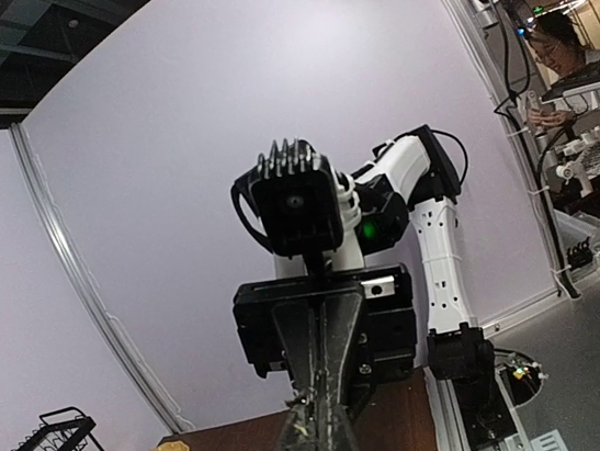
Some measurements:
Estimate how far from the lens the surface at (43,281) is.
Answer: About 74.1cm.
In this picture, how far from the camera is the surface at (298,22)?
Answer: About 61.2cm.
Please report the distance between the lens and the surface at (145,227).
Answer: About 77.4cm.
